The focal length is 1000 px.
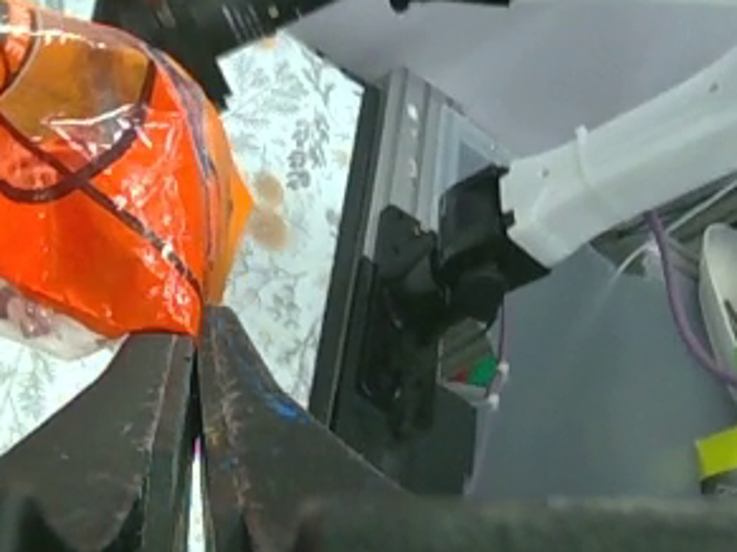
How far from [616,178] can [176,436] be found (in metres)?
0.606

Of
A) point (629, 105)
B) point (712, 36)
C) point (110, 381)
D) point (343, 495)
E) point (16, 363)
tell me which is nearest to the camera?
point (343, 495)

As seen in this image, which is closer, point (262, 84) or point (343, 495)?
point (343, 495)

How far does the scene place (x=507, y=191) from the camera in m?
0.721

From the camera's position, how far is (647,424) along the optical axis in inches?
38.75

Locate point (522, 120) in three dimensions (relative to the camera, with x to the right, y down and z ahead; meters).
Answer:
(0.156, -0.161, 1.050)

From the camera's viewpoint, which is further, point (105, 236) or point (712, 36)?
point (712, 36)

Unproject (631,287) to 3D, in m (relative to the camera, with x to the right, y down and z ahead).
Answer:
(0.268, 0.010, 1.090)

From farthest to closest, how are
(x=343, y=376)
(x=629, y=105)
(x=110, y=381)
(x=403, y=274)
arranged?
(x=629, y=105) > (x=403, y=274) > (x=343, y=376) > (x=110, y=381)

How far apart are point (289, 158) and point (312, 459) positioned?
755 millimetres

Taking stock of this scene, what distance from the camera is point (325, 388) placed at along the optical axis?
73.6cm

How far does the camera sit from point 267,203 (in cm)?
78.8

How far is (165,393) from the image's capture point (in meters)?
0.102

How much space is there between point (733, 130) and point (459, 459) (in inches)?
12.55

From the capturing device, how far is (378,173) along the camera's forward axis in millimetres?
904

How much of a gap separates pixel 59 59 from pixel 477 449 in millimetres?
704

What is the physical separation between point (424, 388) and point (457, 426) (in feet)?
0.142

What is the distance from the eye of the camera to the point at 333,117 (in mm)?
900

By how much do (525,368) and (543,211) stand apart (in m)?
0.242

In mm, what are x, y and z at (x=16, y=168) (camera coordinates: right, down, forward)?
(-50, -15, 135)

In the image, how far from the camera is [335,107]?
909mm

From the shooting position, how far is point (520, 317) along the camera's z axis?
0.934 m

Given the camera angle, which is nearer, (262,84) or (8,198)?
(8,198)
